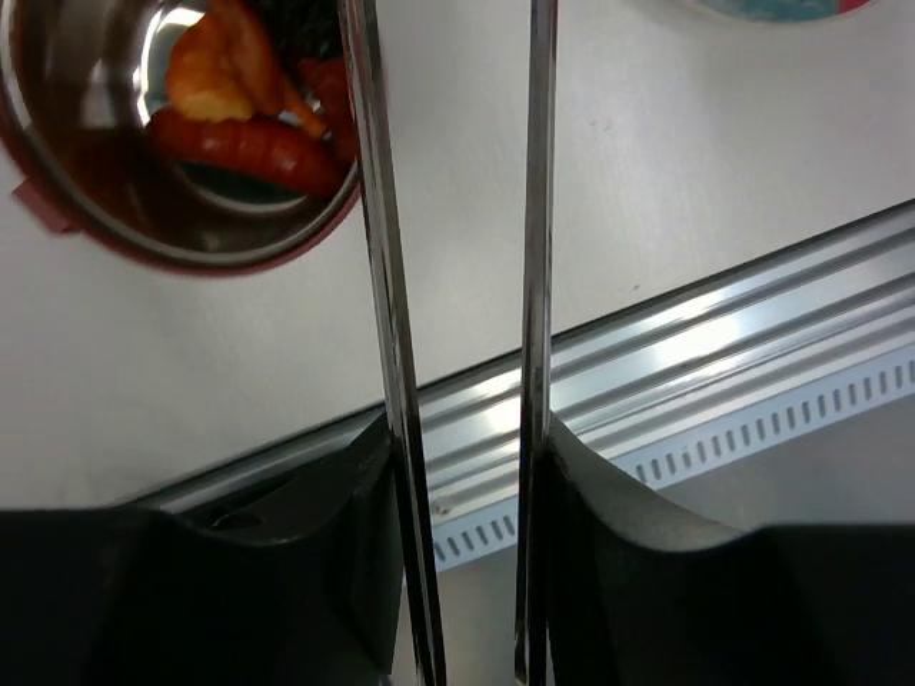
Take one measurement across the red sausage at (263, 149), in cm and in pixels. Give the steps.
Actual size ≈ 8.9 cm
Opposite edges: (152, 118), (338, 170)
Apparent size = √((338 − 152)² + (170 − 118)²) = 193 px
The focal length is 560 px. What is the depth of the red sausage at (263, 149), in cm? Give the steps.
Distance = focal length × actual size / apparent size = 560 × 8.9 / 193 = 25.8 cm
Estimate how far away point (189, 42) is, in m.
0.244
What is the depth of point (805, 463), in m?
0.399
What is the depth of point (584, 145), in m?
0.311
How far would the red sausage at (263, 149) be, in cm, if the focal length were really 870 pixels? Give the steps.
Distance = focal length × actual size / apparent size = 870 × 8.9 / 193 = 40.1 cm
